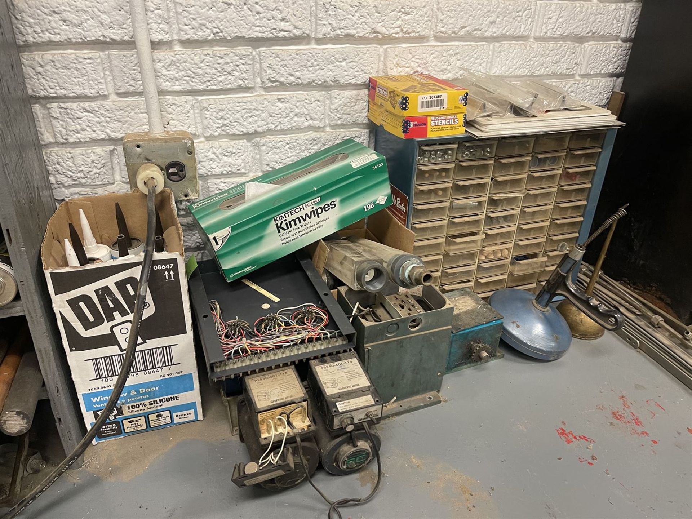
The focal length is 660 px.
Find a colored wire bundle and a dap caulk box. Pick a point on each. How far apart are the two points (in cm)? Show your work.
Colored wire bundle: at (271, 329), depth: about 97.8 cm
Dap caulk box: at (111, 318), depth: about 91.8 cm
Offset across the image: about 21.8 cm
Depth offset = 97.8 - 91.8 = 6.0 cm
Distance = sqrt(offset across the image^2 + depth offset^2) = sqrt(21.8^2 + 6.0^2) = 22.6 cm
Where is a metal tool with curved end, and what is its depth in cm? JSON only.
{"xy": [544, 318], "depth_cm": 121.2}
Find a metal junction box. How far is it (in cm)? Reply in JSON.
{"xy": [401, 342], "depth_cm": 101.6}
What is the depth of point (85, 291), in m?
0.890
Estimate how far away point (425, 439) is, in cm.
102.8
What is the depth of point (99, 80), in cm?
103.2
